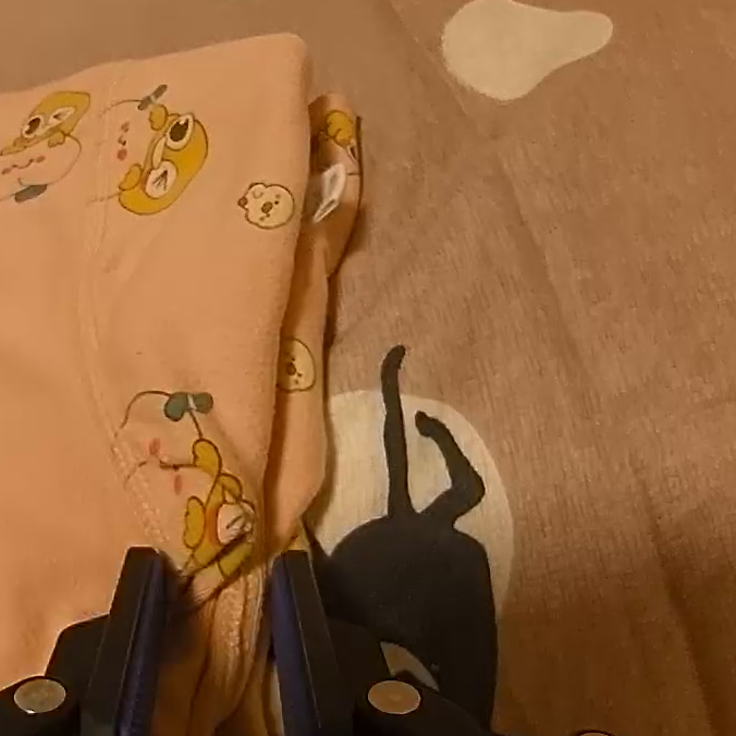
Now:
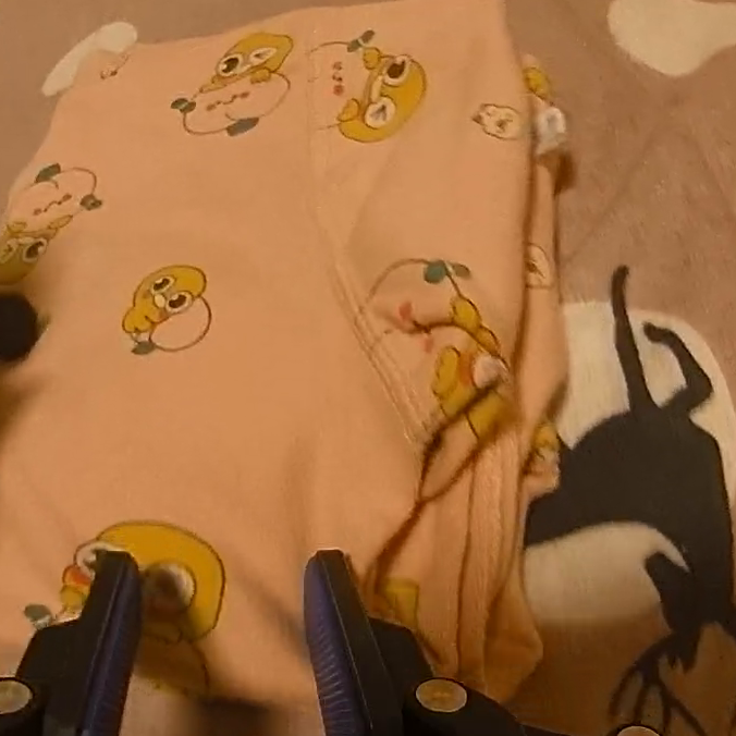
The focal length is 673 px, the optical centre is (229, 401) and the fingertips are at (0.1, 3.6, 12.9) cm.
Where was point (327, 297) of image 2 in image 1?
[83, 410]
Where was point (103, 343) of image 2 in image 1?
out of view
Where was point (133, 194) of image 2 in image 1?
out of view
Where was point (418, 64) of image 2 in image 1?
[201, 124]
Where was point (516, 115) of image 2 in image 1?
[286, 194]
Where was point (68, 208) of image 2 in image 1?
out of view
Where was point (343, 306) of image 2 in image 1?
[98, 425]
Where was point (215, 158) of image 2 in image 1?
[0, 230]
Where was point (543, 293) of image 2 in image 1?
[302, 396]
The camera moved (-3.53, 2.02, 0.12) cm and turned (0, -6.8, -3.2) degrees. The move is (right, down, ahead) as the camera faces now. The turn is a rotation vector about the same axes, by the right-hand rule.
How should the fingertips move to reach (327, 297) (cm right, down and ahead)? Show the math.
Match in image 1: (83, 410)
Lens distortion: small
With the camera's turn undone = (83, 410) rotated by (0, 6.8, 3.2) degrees = (165, 404)
Parallax in x = 165 - 327 = -162 px
Pixels from centre = 165 - 229 = -64 px
Depth = (focal length · move right - pixels from centre · move ahead) / parallax = (673 · (-3.53) - (-64) · 0.12) / (-162) = (-2375.69 - (-7.68)) / (-162) = -2368.01 / (-162) = 14.6 cm
Right of the camera = (x - centre x) · depth / focal length = (327 - 229) · 14.6 / 673 = 2.1 cm
Down from the camera = (y - centre y) · depth / focal length = (297 - 401) · 14.6 / 673 = -2.3 cm
From the fingertips = (right, down, depth) - fingertips = (2.1, -2.3, 14.6) - (0.1, 3.6, 12.9) = (2.0, -5.9, 1.7) cm
Between the fingers? no
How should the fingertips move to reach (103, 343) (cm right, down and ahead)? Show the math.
Match in image 1: out of view, so can't triangulate
Depth by eye ≈ 15.6 cm
Right of the camera = (x - centre x) · depth / focal length = (103 - 229) · 15.6 / 673 = -2.9 cm
Down from the camera = (y - centre y) · depth / focal length = (343 - 401) · 15.6 / 673 = -1.3 cm
From the fingertips = (right, down, depth) - fingertips = (-2.9, -1.3, 15.6) - (0.1, 3.6, 12.9) = (-3.0, -4.9, 2.7) cm
Between the fingers? no
